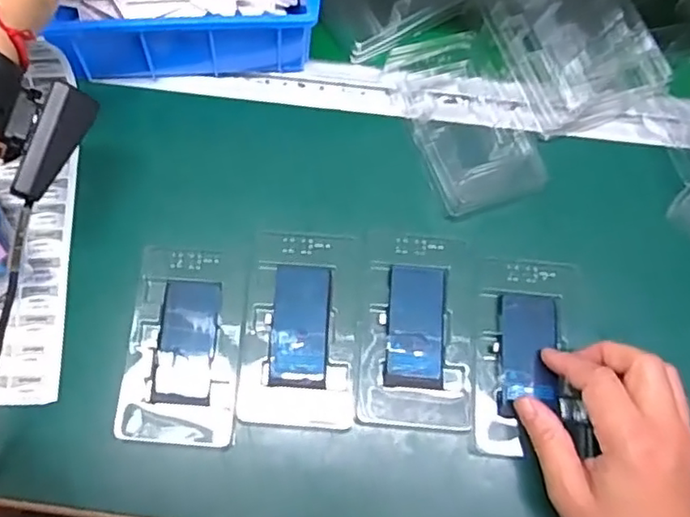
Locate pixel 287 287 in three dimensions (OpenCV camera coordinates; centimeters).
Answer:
(-3.9, 1.9, 41.4)

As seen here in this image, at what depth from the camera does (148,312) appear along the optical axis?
39.9 centimetres

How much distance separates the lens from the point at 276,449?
1.270 ft

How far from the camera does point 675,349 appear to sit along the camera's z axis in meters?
0.440

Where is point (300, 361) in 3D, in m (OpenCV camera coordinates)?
(-0.029, 0.066, 0.400)

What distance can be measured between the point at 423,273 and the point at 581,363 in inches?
4.26

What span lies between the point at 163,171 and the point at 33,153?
10.5 centimetres

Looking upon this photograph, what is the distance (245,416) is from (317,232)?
0.424 feet

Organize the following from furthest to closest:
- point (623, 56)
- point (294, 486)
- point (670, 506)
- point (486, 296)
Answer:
point (623, 56) → point (486, 296) → point (294, 486) → point (670, 506)

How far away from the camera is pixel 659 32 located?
1.620ft

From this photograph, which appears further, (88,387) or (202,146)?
(202,146)

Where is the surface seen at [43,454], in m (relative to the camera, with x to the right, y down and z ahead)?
(-0.185, 0.120, 0.371)

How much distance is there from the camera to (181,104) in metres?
0.456

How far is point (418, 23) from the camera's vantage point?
1.617 feet

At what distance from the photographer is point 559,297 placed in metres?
0.426

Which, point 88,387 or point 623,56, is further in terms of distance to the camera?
point 623,56

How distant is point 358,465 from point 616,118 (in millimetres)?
321

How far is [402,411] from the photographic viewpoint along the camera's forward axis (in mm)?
400

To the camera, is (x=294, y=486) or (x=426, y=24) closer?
(x=294, y=486)

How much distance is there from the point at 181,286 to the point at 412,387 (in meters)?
0.163

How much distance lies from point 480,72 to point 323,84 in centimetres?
11.9

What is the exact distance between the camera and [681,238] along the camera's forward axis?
0.453 meters

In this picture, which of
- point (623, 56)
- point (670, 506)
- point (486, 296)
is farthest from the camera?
point (623, 56)
